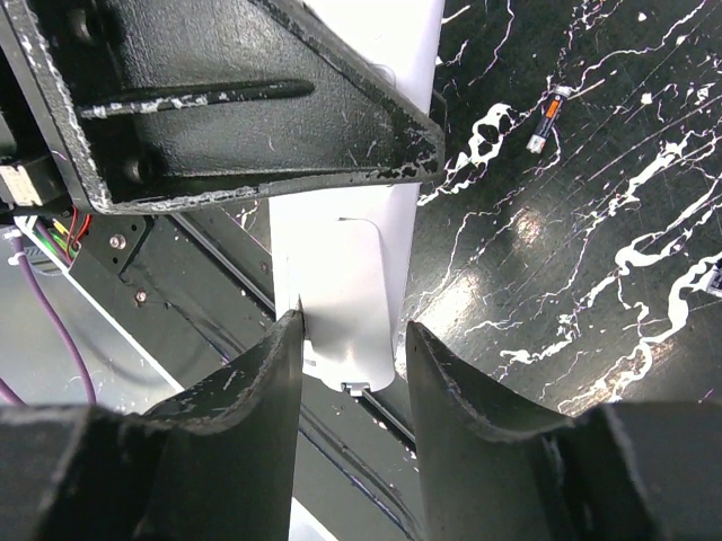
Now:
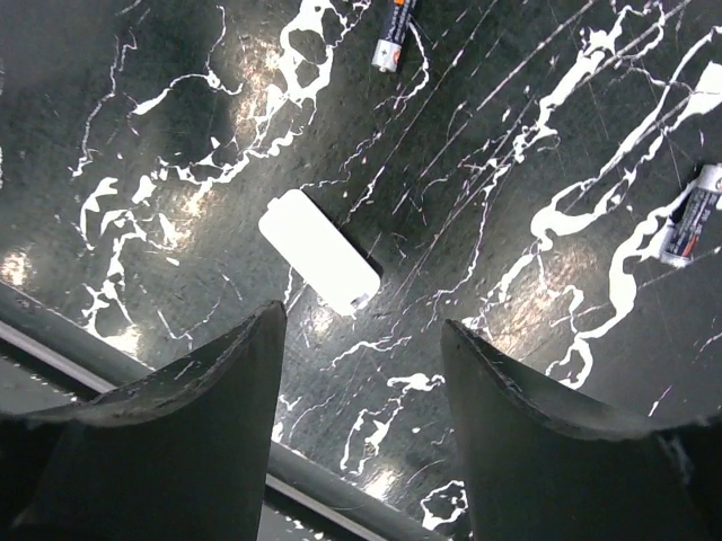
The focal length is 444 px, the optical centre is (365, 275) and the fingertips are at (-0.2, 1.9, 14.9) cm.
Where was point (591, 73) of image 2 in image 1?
[665, 167]
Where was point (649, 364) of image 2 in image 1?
[695, 369]
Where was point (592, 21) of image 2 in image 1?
[668, 137]
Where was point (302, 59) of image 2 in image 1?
[483, 140]
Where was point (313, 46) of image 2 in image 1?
[491, 134]
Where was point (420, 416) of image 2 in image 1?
[519, 382]
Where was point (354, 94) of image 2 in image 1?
[512, 163]
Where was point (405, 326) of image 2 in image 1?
[519, 314]
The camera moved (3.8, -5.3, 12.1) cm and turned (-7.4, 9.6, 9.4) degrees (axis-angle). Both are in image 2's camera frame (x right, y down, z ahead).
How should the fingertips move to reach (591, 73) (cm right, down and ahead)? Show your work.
Match in image 1: (665, 167)
Lens distortion: small, but the shift is too small to rely on once the turn is undone
Depth by eye ≈ 17.2 cm
Right of the camera ≈ 8.9 cm
Down from the camera ≈ -7.9 cm
Offset = (right, down, depth) - fingertips = (8.9, -7.9, 17.2) - (-0.2, 1.9, 14.9) = (9.1, -9.8, 2.3) cm
Would the fingertips close on that exact spot? no
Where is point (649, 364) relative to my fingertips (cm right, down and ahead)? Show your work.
Match in image 1: (695, 369)
Lens distortion: small
With the camera's turn undone = (695, 369) rotated by (7.4, -9.6, -9.4) degrees = (594, 261)
Shift in y = 261 - 364 = -103 px
Pixels from centre = 261 - 275 = -14 px
Depth = (focal length * move down - pixels from centre * move ahead) / shift = (444 * (-5.3) - (-14) * 12.1) / (-103) = (-2353.2 - (-169.4)) / (-103) = -2183.8 / (-103) = 21.2 cm
Right of the camera ≈ 13.8 cm
Down from the camera ≈ 4.3 cm
Offset = (right, down, depth) - fingertips = (13.8, 4.3, 21.2) - (-0.2, 1.9, 14.9) = (14.0, 2.4, 6.3) cm
Would the fingertips close on that exact spot? no
